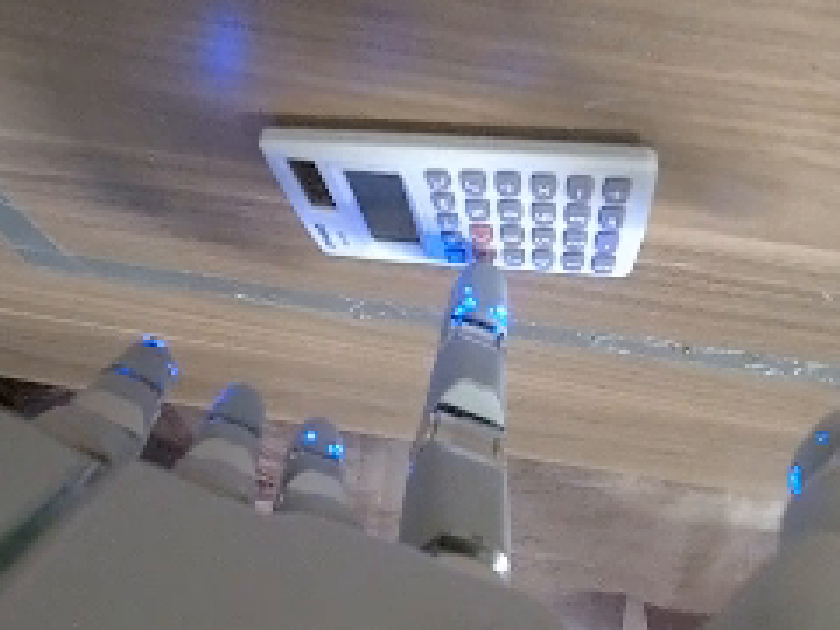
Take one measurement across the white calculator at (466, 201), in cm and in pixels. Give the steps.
Physical size ≈ 8.4 cm
Opposite edges: (289, 192), (649, 211)
Apparent size = sqrt((649 - 289)^2 + (211 - 192)^2) = 361 px
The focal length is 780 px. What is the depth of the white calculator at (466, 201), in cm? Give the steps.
Distance = focal length * physical size / apparent size = 780 * 8.4 / 361 = 18.1 cm
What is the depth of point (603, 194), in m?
0.16
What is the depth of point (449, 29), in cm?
13.6
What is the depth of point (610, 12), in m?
0.13
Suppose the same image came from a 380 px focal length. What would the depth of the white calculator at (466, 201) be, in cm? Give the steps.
Distance = focal length * physical size / apparent size = 380 * 8.4 / 361 = 8.8 cm
